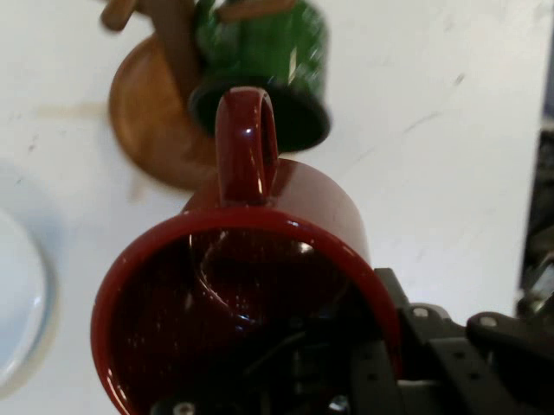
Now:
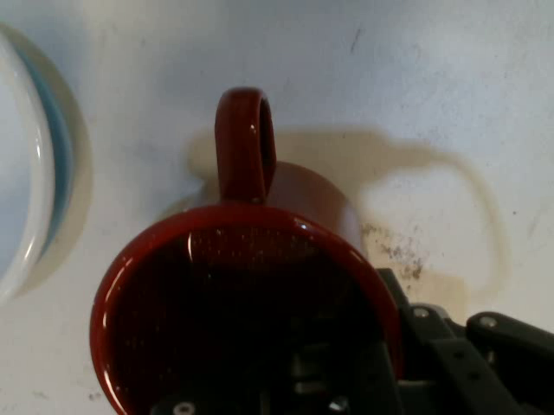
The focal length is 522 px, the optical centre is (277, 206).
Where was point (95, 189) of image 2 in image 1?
[64, 325]
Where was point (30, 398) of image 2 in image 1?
out of view
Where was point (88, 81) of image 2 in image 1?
[67, 258]
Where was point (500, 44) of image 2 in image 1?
hidden
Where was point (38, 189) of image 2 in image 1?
[31, 320]
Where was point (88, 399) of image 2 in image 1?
out of view
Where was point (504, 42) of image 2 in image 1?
hidden
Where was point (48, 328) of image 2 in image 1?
out of view
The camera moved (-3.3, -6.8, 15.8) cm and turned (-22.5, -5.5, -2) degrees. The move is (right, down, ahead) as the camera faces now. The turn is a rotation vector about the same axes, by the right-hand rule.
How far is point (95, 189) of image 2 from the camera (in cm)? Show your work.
In image 1: (64, 325)
Lens distortion: small
Corrected for the turn = (64, 325) rotated by (22.5, 5.5, 2) degrees = (122, 110)
Shift in y = 110 − 189 = -79 px
Pixels from centre = 110 − 206 = -96 px
Depth = (focal length × move down − pixels from centre × move ahead) ÷ shift = (522 × (-6.8) − (-96) × 15.8) ÷ (-79) = (-3549.6 − (-1516.8)) ÷ (-79) = -2032.8 ÷ (-79) = 25.7 cm
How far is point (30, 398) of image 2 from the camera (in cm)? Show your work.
In image 1: out of view, so can't triangulate
Depth ≈ 27.4 cm
